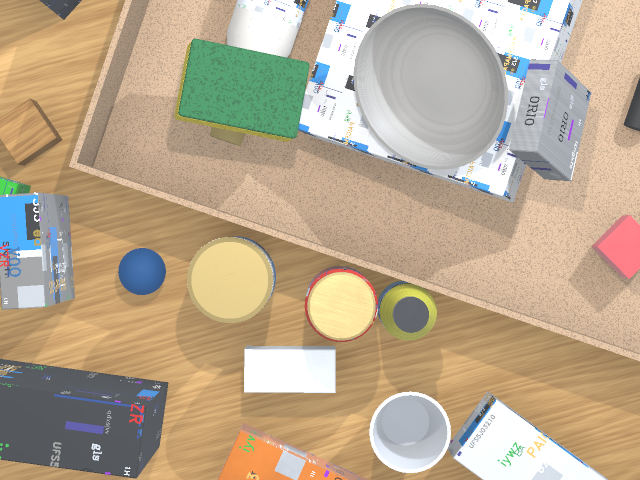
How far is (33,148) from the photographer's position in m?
1.700

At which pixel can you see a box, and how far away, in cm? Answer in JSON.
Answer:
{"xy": [35, 250], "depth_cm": 155.8}

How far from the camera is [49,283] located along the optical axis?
1587mm

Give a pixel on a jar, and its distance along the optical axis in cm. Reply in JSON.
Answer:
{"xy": [341, 304], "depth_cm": 159.7}

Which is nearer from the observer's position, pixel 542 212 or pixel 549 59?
pixel 549 59

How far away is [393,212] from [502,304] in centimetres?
13.0

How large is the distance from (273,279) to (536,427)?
10.94 inches

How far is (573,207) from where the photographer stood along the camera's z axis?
5.708 feet

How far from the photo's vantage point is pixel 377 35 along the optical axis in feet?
5.336

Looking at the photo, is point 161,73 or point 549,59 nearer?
point 549,59

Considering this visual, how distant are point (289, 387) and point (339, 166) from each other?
208mm

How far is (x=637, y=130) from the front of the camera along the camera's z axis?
1737 mm

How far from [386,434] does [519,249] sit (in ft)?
0.682

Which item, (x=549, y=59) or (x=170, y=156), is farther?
(x=170, y=156)

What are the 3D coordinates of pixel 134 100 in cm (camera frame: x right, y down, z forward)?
(-16.9, -12.7, 173.9)

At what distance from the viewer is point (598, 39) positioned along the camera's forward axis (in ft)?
5.704

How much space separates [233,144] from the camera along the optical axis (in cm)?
173.9

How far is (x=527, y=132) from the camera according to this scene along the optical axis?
1612mm

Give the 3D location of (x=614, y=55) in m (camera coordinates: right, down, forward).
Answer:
(0.268, -0.168, 1.739)
